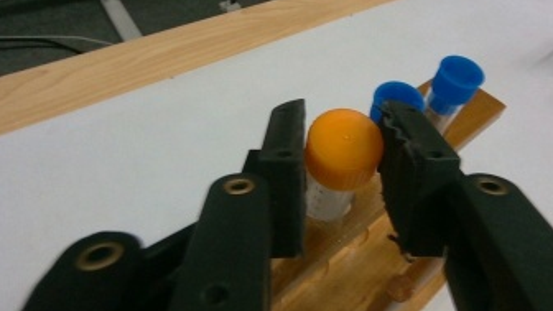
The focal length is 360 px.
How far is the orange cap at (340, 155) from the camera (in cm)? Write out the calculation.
True size: about 2.0 cm
Endpoints: (330, 186), (355, 113)
Apparent size = sqrt((355 - 330)^2 + (186 - 113)^2) = 77 px
Distance from the camera = focal length * true size / apparent size = 360 * 2.0 / 77 = 9.4 cm
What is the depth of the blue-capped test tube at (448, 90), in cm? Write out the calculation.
True size: about 1.4 cm
Endpoints: (435, 79), (465, 103)
Apparent size = sqrt((465 - 435)^2 + (103 - 79)^2) = 38 px
Distance from the camera = focal length * true size / apparent size = 360 * 1.4 / 38 = 13.3 cm
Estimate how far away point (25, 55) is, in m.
1.22
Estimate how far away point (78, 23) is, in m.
1.36
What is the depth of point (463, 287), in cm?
6.2
